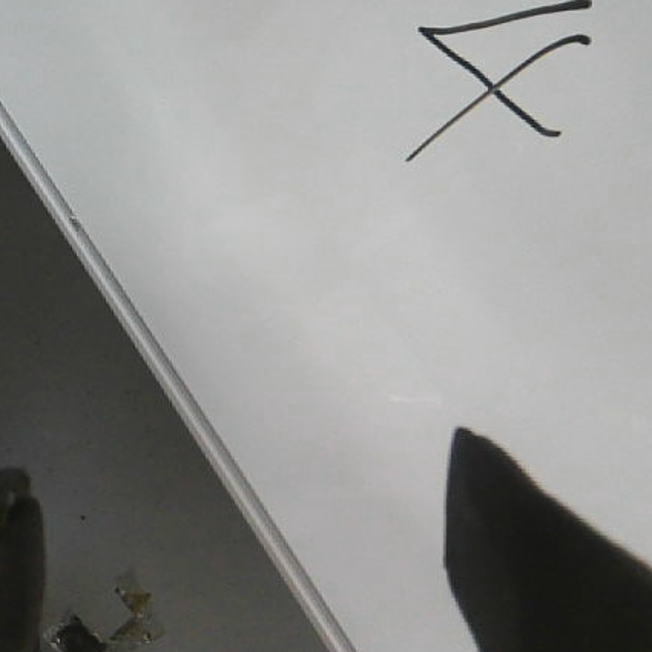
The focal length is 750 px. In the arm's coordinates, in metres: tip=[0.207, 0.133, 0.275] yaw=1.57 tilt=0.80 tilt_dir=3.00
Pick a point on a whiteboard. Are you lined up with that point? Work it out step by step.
Whiteboard: at (336, 299)
Where the gripper would land if lowered vertically: (146, 644)
Error right in the image ≈ 0.079 m
Error up in the image ≈ 0.142 m
Image right, in the arm's axes = (cos(yaw), sin(yaw)) = (cos(1.57), sin(1.57)) = (0.001, 1.000)
Image up, in the arm's axes = (-sin(yaw), cos(yaw)) = (-1.000, 0.001)
Move = error right × image right + error up × image up = 0.079 × (0.001, 1.000) + 0.142 × (-1.000, 0.001) = (-0.142, 0.079) m
Goal = tip + move = (0.207, 0.133) + (-0.142, 0.079) = (0.065, 0.212) m
Distance to move = √((-0.142)² + 0.079²) = 0.162 m
Lined up (within 0.02 m)? 0.162 ≥ 0.02, so no
